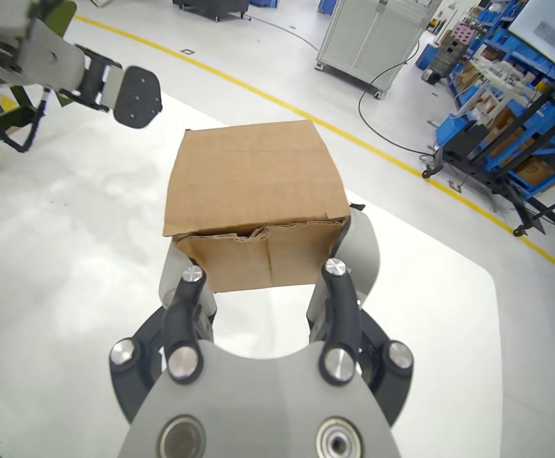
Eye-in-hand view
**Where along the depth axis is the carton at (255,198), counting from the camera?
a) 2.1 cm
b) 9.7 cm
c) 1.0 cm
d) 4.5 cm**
b

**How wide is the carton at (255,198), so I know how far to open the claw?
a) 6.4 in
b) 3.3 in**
b

